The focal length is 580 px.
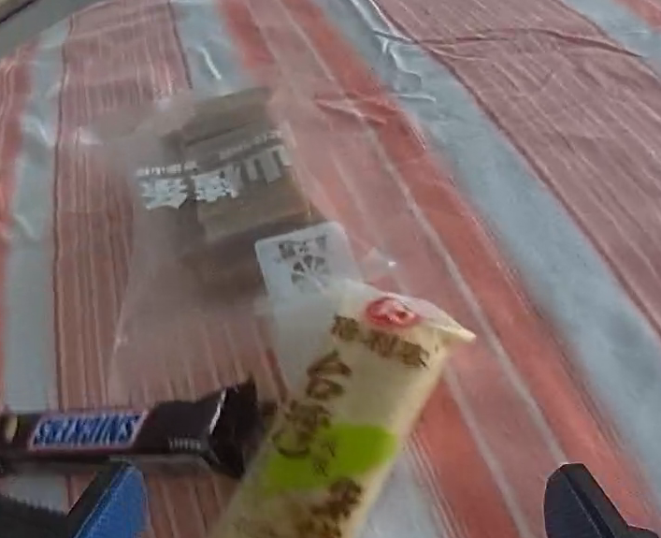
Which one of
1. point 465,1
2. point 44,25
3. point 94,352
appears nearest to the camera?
point 94,352

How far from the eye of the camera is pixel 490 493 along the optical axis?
139 millimetres

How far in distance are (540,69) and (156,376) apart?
0.642 ft

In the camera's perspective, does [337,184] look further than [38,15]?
No

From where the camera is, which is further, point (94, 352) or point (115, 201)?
point (115, 201)

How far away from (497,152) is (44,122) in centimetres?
25.8

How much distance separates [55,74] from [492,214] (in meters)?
0.305

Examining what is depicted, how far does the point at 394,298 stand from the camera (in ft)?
0.515

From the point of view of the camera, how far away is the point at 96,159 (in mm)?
267

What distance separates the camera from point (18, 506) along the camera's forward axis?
0.489 ft

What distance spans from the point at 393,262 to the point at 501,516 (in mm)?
88

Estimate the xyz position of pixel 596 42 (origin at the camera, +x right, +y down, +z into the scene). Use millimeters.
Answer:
(120, -105, 229)

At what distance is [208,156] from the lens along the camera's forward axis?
0.209 meters

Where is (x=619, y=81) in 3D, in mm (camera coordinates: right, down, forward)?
(120, -81, 212)

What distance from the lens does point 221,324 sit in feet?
0.627

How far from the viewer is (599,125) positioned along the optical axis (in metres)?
0.200

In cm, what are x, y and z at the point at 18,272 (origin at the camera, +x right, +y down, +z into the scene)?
(-14.2, -0.1, 23.6)

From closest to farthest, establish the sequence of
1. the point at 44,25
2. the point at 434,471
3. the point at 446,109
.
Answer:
the point at 434,471
the point at 446,109
the point at 44,25

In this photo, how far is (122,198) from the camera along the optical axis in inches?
9.60

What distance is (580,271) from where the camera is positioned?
0.553 feet

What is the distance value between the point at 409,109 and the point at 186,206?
0.324 feet

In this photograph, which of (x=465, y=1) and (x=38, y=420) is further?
(x=465, y=1)

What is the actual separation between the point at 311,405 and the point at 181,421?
4.0 centimetres
